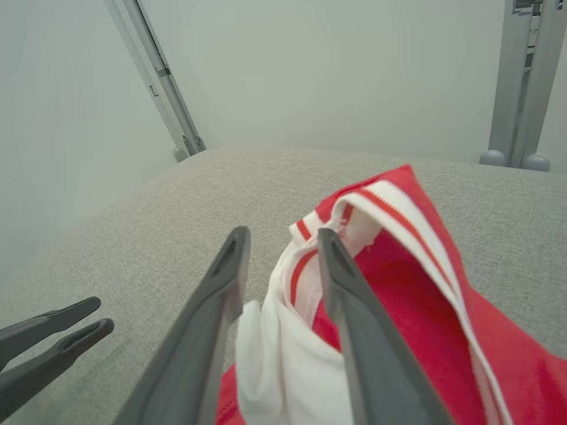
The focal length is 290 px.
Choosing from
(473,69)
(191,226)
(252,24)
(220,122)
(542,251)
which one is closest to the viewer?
(542,251)

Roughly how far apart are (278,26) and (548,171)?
2.010 ft

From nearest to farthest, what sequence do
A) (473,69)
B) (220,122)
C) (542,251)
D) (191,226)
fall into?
1. (542,251)
2. (191,226)
3. (473,69)
4. (220,122)

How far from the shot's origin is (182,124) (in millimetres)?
1105

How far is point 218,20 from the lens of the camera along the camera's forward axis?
75.0 centimetres

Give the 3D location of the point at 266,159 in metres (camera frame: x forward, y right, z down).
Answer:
(0.479, -0.028, -0.088)

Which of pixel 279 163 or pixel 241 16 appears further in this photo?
pixel 241 16

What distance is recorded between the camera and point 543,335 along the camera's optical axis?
0.539 feet

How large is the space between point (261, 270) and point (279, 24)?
0.622 m

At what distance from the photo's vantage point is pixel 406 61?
55.2 cm

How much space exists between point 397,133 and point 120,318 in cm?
61.1

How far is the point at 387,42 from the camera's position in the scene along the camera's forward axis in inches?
21.68

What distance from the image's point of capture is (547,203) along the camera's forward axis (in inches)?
9.91

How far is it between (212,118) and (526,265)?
96.9cm

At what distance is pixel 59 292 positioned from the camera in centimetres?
33.0

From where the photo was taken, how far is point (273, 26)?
67.0cm

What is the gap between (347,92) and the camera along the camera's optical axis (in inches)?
25.83

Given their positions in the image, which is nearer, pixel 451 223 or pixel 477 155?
pixel 451 223

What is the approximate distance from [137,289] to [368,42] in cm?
58.7

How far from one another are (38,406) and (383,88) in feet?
2.281

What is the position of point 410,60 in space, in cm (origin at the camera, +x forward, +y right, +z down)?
(54.7, 23.6, -28.5)

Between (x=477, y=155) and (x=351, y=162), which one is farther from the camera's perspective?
(x=477, y=155)

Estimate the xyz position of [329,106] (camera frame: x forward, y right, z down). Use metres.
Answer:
(0.703, 0.110, -0.254)
